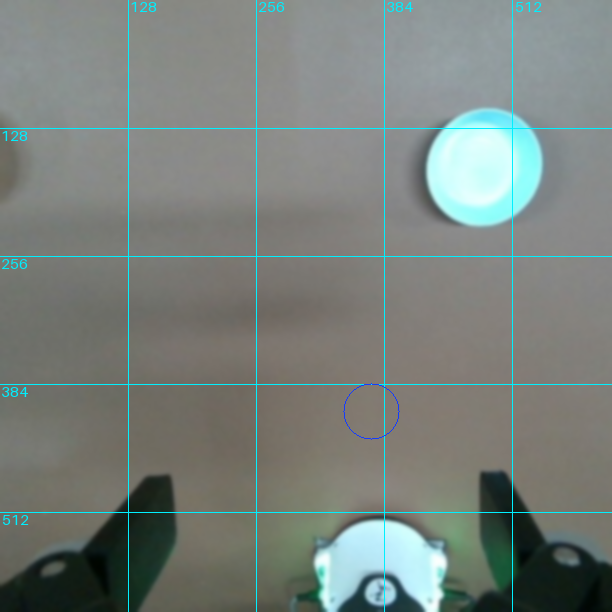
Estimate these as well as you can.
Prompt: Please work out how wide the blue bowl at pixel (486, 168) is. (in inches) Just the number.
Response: 4.8

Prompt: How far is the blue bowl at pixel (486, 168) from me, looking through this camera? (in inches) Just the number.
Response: 22.7

